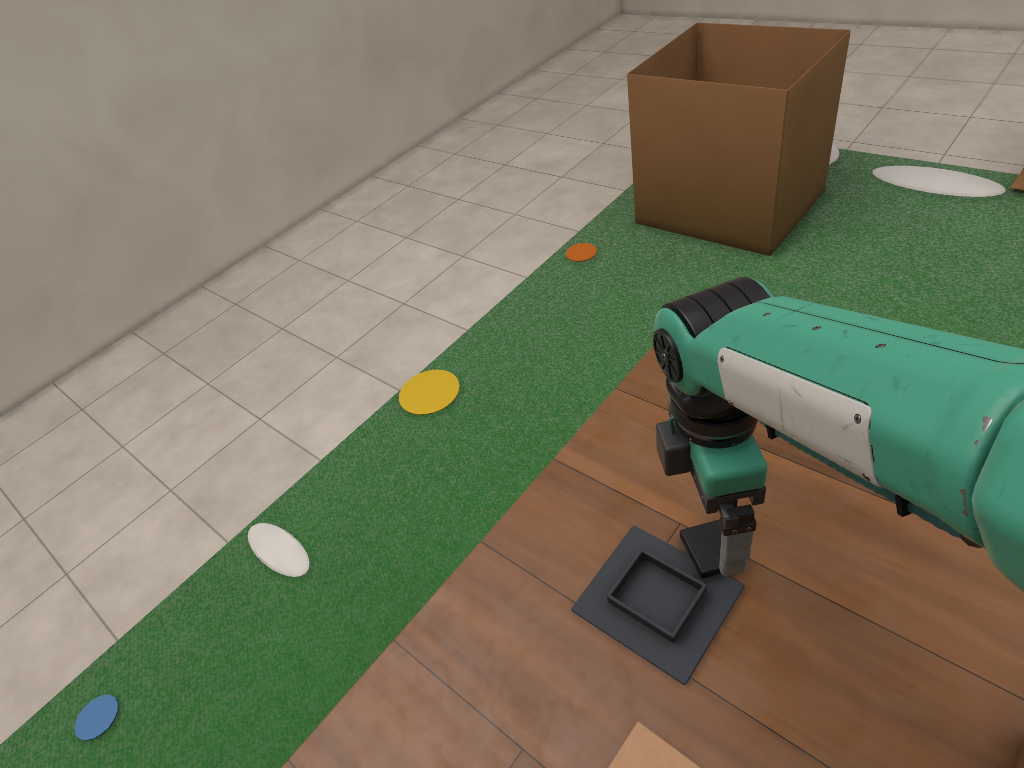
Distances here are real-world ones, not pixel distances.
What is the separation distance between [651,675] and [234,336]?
233.4 centimetres

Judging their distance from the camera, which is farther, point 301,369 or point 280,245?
point 280,245

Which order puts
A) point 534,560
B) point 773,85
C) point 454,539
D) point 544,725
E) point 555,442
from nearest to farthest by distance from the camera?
point 544,725 < point 534,560 < point 454,539 < point 555,442 < point 773,85

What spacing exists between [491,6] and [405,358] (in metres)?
2.366

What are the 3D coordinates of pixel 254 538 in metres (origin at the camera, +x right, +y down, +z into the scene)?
(-0.709, 0.426, 1.818)

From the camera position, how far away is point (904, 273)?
212.0cm

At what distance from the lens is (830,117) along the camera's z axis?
7.482 ft

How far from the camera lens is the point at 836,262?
221.8 cm

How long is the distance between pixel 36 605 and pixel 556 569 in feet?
5.866

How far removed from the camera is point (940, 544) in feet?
2.149

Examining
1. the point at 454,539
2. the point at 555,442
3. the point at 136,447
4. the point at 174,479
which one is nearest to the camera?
the point at 454,539

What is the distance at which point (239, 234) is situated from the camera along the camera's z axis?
2930mm

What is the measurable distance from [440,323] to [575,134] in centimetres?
147.6

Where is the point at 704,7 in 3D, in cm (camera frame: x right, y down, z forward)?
(119.1, -232.9, 408.2)

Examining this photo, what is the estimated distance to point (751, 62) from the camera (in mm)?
2401

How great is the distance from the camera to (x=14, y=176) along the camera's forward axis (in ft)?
7.353

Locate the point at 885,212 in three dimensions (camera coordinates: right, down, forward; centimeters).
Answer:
(133.9, -61.5, 236.5)

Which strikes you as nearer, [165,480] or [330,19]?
[165,480]

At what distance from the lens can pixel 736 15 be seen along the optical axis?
399.2 centimetres

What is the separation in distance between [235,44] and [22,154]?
89.7 centimetres

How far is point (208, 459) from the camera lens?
2.097m

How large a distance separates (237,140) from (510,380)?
1.678 meters

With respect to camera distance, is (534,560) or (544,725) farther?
(534,560)
